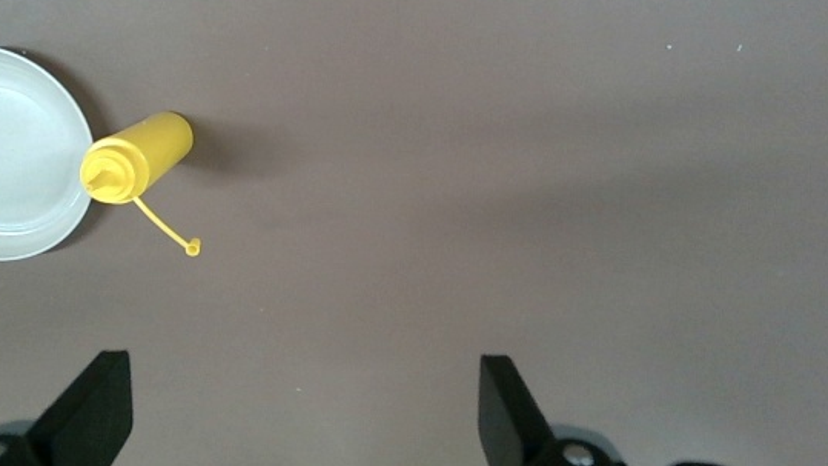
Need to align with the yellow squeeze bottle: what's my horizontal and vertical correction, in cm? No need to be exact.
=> Left: 14 cm; up: 2 cm
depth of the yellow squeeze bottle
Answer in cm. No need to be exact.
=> Around 41 cm
